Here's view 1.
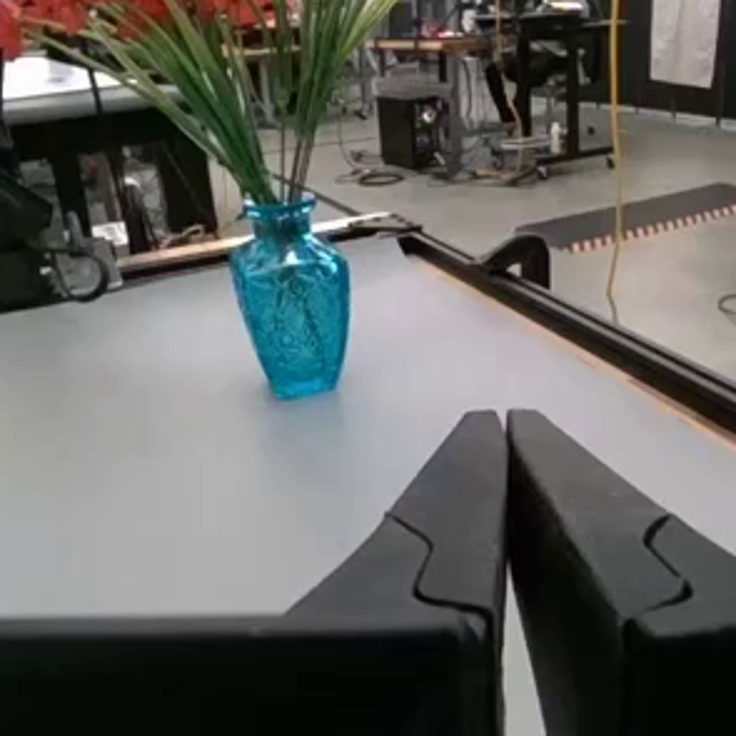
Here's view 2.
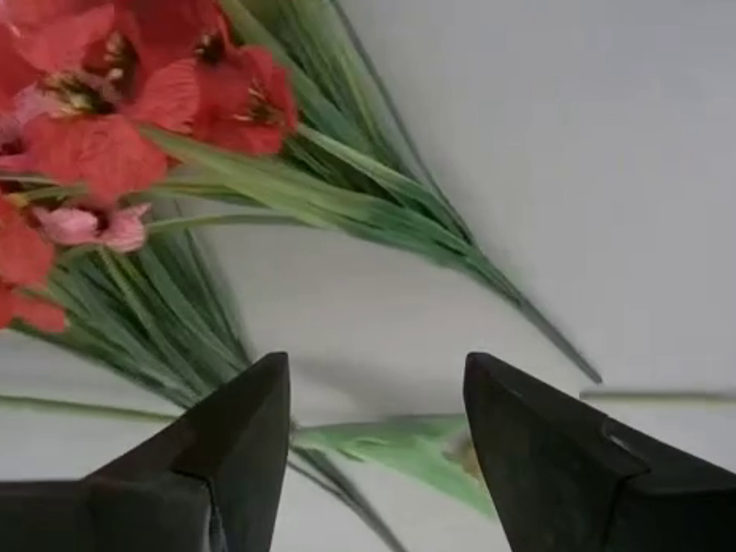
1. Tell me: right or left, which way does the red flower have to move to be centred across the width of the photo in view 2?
right
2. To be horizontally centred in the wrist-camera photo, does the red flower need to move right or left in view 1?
right
